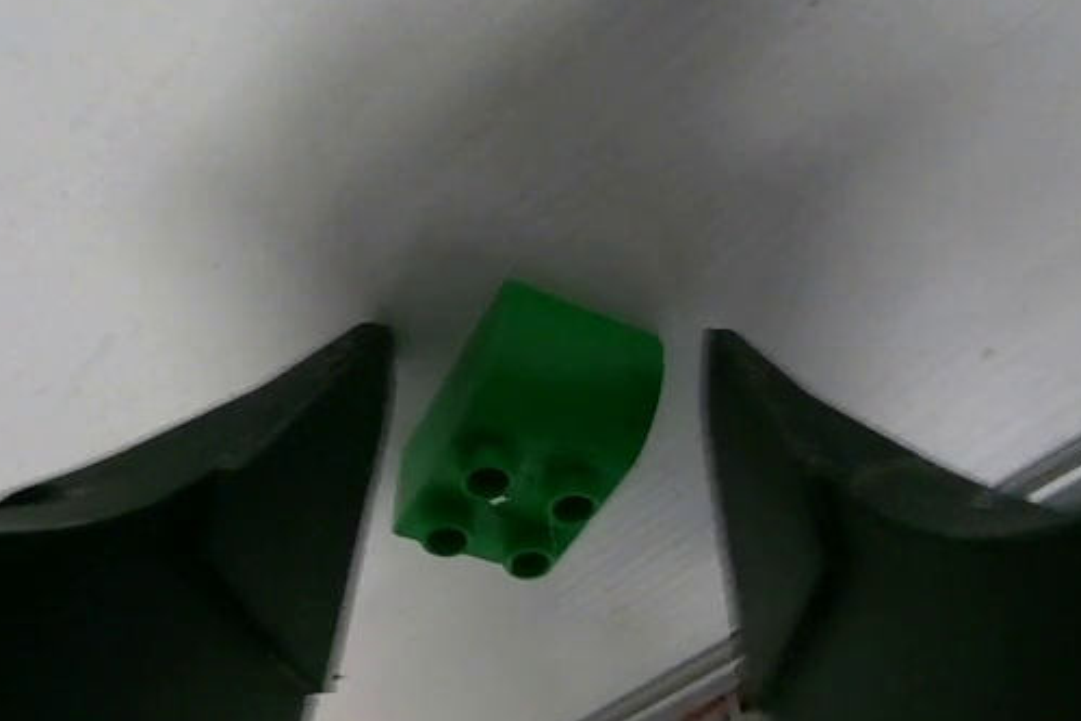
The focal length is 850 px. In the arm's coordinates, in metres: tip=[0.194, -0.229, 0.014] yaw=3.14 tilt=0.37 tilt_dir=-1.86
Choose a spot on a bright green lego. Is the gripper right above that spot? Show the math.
Bright green lego: pixel (534, 427)
Where the gripper would land: (542, 346)
Error right in the image ≈ -0.002 m
Error up in the image ≈ -0.005 m
Image right, in the arm's axes = (cos(yaw), sin(yaw)) = (cos(3.14), sin(3.14)) = (-1.000, 0.002)
Image up, in the arm's axes = (-sin(yaw), cos(yaw)) = (-0.002, -1.000)
Move = error right × image right + error up × image up = -0.002 × (-1.000, 0.002) + (-0.005) × (-0.002, -1.000) = (0.002, 0.005) m
Target = tip + move = (0.194, -0.229) + (0.002, 0.005) = (0.196, -0.224) m
Length of the move = √(0.002² + 0.005²) = 0.005 m
Lined up (within 0.02 m)? 0.005 < 0.02, so yes
